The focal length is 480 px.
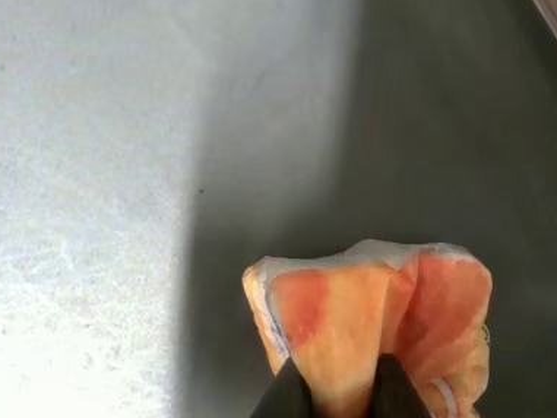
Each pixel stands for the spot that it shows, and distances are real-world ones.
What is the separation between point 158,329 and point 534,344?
10.2 cm

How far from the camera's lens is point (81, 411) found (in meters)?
0.110

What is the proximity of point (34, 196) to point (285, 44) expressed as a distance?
65 millimetres

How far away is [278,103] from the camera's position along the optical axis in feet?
0.375

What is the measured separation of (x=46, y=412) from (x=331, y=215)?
0.253 ft

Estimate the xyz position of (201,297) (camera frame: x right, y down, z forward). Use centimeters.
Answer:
(-1.7, 2.1, 11.3)

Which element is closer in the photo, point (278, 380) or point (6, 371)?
point (278, 380)

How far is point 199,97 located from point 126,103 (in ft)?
0.052

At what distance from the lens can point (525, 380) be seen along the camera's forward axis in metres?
0.128

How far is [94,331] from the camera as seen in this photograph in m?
0.111

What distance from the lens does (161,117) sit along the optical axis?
11.1cm

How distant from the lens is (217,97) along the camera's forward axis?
0.369ft

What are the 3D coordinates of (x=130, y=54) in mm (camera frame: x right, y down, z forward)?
(-32, -34, 110)

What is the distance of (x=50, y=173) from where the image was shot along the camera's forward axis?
4.30 inches

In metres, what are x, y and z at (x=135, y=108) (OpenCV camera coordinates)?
(-0.031, -0.022, 0.110)

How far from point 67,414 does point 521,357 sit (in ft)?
0.382

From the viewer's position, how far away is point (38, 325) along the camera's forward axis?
0.360 ft

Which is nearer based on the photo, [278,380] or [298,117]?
[278,380]

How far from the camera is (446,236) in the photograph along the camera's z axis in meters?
0.122
